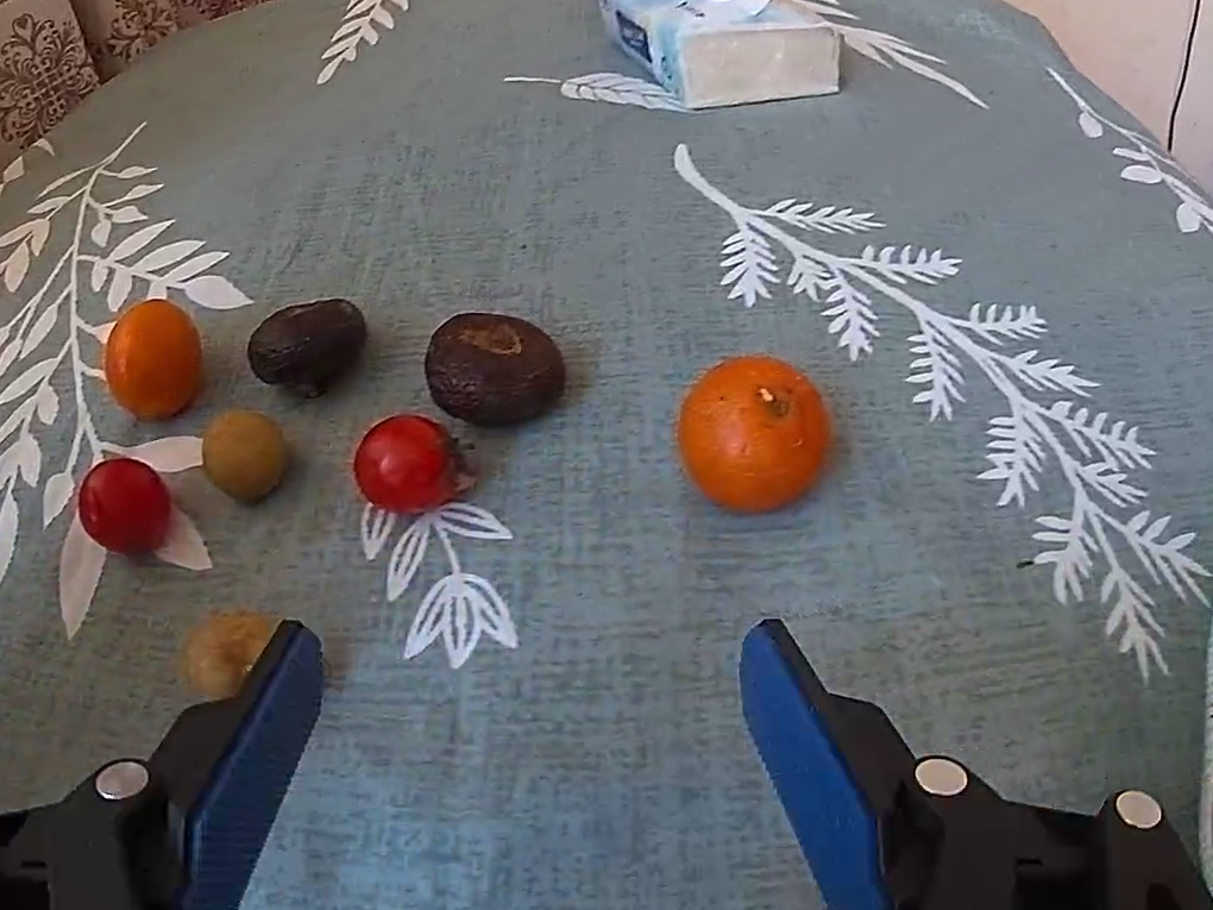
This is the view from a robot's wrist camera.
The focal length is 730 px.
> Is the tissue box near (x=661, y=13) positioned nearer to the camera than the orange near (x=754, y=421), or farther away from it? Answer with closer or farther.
Farther.
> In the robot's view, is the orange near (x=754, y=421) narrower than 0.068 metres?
Yes.
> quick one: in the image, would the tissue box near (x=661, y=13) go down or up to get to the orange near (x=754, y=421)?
Down.
